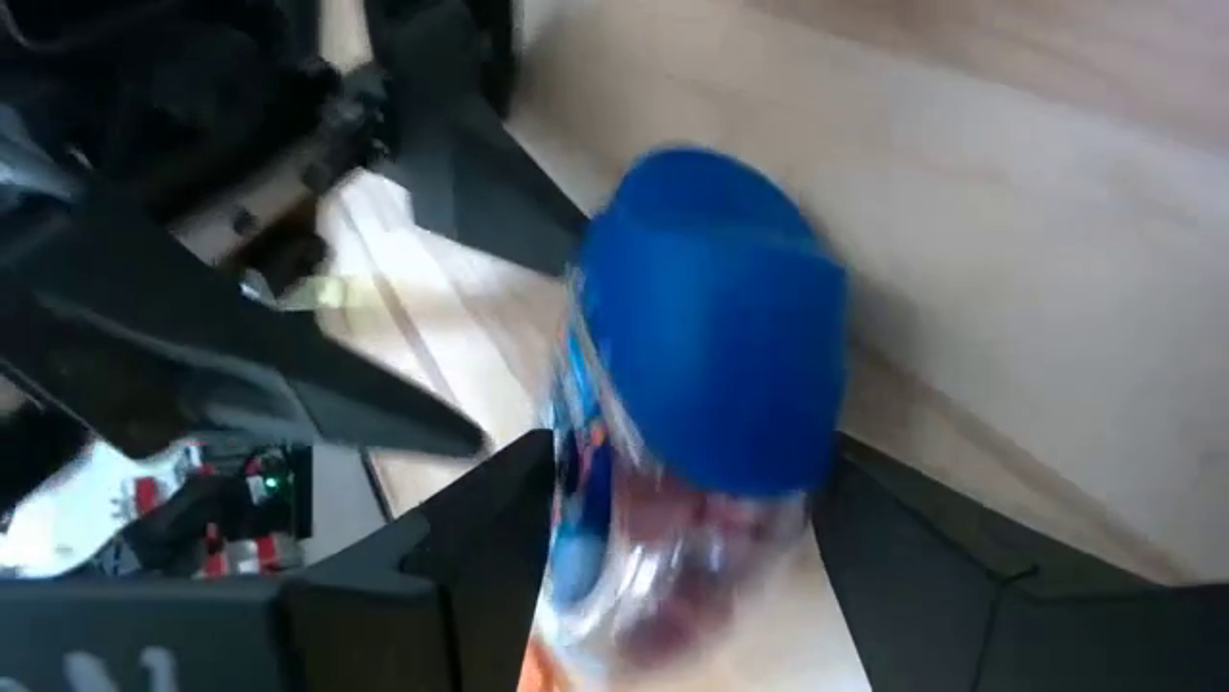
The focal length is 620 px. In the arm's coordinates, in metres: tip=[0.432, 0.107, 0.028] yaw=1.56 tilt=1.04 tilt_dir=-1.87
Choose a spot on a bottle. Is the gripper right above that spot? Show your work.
Bottle: pixel (694, 443)
Spot straight below the gripper: (684, 457)
Gap right in the image: about 0.019 m
Gap up in the image: about 0.009 m
Image right, in the arm's axes = (cos(yaw), sin(yaw)) = (cos(1.56), sin(1.56)) = (0.011, 1.000)
Image up, in the arm's axes = (-sin(yaw), cos(yaw)) = (-1.000, 0.011)
Move = gap right * image right + gap up * image up = 0.019 * (0.011, 1.000) + 0.009 * (-1.000, 0.011) = (-0.009, 0.019) m
New position = tip + move = (0.432, 0.107) + (-0.009, 0.019) = (0.423, 0.126) m
Distance to move = sqrt((-0.009)^2 + 0.019^2) = 0.021 m
Lined up (within 0.02 m)? 0.021 >= 0.02, so no
